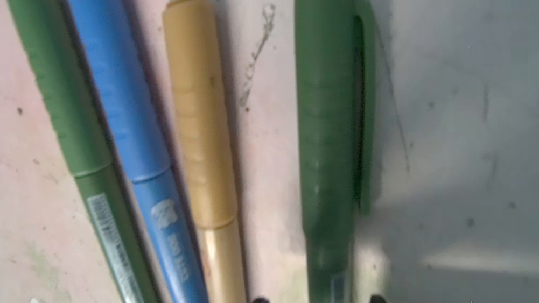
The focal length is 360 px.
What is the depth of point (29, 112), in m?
0.142
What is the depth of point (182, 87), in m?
0.092
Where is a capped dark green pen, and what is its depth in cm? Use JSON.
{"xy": [333, 118], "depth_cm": 7.9}
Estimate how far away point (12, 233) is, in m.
0.175
